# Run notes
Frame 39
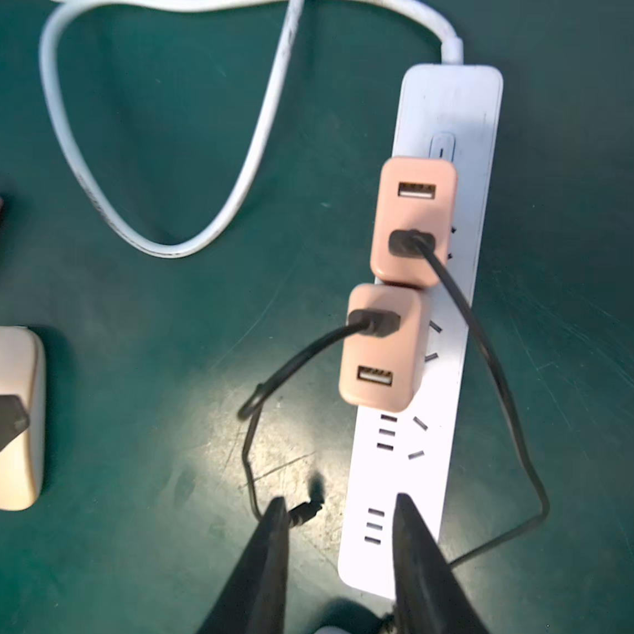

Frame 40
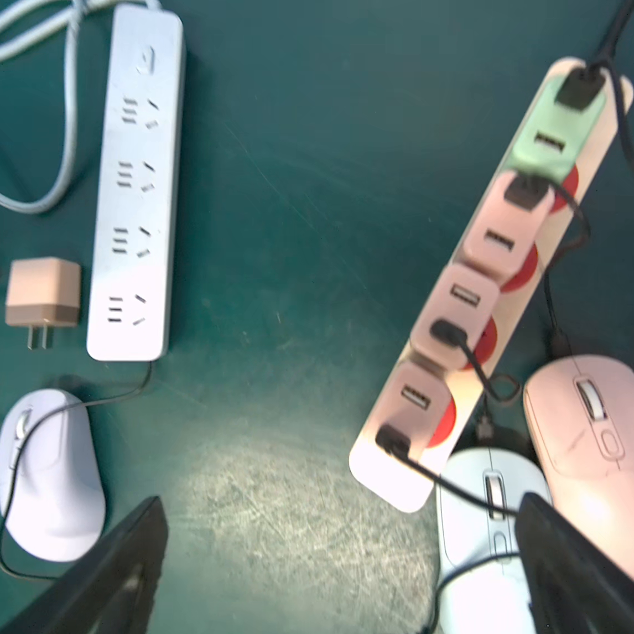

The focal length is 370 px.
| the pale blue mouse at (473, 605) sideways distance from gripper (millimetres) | 66 to the right |
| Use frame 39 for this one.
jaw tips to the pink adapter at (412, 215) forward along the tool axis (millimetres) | 66 |
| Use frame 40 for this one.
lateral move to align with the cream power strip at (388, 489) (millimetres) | 26 to the right |
